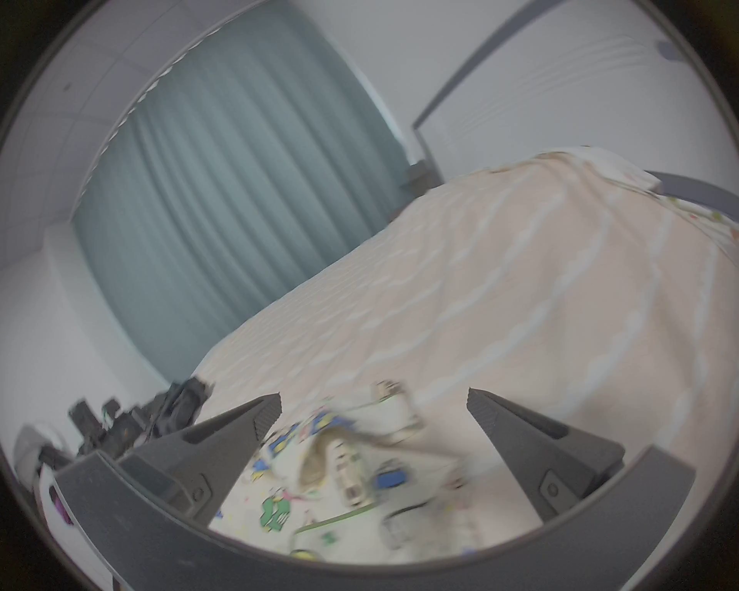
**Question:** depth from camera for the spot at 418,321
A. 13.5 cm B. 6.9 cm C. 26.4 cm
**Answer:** C. 26.4 cm

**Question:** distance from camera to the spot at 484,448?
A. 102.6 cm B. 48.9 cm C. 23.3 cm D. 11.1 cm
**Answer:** D. 11.1 cm

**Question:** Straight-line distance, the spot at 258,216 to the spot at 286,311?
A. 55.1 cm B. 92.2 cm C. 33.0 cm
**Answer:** B. 92.2 cm

